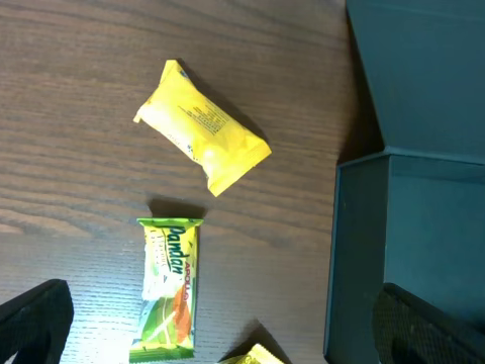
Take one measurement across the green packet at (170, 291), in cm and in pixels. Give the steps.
Physical size ≈ 4.8 cm
Opposite edges: (142, 289), (195, 293)
Size in the image = √((195 - 142)² + (293 - 289)²) = 53 px
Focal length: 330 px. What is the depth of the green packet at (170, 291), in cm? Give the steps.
Depth = focal length × physical size / size in the image = 330 × 4.8 / 53 = 29.9 cm
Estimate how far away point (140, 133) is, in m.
0.301
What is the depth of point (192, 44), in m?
0.310
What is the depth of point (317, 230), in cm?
31.0
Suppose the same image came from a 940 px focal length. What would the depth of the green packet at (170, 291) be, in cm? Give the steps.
Depth = focal length × physical size / size in the image = 940 × 4.8 / 53 = 85.1 cm
